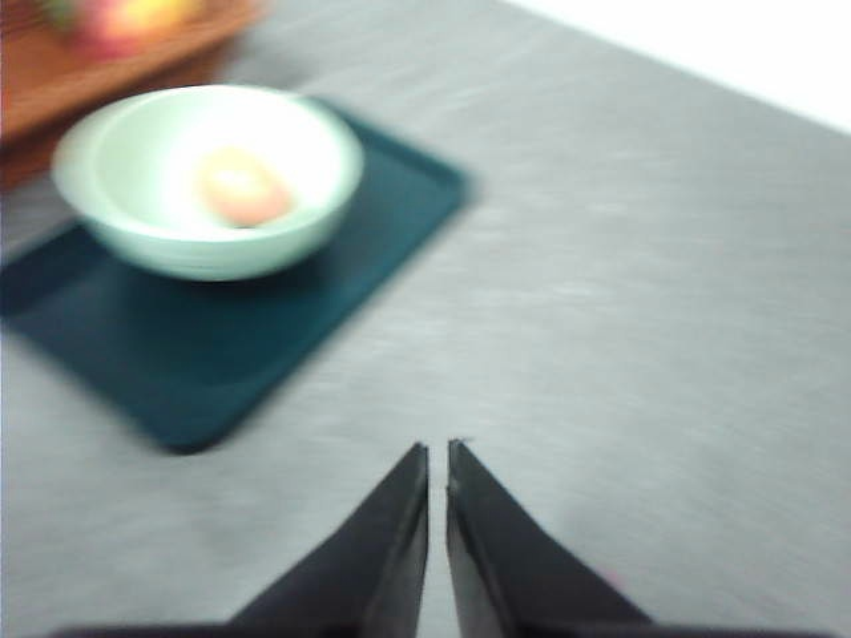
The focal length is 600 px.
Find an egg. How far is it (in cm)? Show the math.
Location: (241, 189)
Endpoints: (207, 156), (270, 219)
Apparent size = sqrt((270 - 207)^2 + (219 - 156)^2) = 89 px
Actual size: about 5.1 cm
Depth = focal length * actual size / apparent size = 600 * 5.1 / 89 = 34.4 cm
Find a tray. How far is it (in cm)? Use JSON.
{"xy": [184, 352], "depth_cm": 30.0}
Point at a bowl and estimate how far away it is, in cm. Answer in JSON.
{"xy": [128, 160], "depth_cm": 33.1}
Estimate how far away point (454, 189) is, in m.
0.421
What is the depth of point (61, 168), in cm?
37.8
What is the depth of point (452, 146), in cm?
46.4
